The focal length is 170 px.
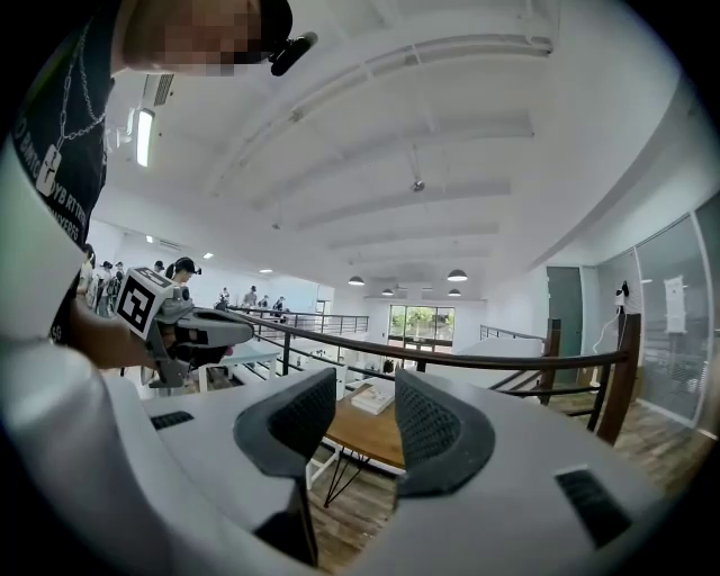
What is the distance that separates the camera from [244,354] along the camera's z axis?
4.536 ft

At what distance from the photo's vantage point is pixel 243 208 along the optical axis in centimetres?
399.6

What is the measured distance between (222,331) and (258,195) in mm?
4838

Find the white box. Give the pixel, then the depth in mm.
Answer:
(375, 396), 911 mm

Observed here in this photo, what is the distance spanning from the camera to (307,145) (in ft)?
7.474

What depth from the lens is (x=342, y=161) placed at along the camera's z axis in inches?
104.25

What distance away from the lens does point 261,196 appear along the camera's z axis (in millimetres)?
3675

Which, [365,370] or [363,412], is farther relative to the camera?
[365,370]

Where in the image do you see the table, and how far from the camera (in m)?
(367, 433), 0.632 m

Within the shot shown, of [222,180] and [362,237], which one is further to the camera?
[362,237]

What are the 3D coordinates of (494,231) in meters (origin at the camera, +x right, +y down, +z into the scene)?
(3.807, -1.599, 3.986)

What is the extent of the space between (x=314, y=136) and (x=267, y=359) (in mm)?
3174

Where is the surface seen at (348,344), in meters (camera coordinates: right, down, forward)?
(-0.108, 0.489, 1.392)

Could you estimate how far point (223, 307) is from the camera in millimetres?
2466

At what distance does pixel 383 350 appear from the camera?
1244 mm

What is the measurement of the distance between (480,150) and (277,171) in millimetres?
3748

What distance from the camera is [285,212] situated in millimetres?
4545

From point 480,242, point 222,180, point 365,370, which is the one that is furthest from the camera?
point 480,242

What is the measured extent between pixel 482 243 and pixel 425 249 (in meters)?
1.966
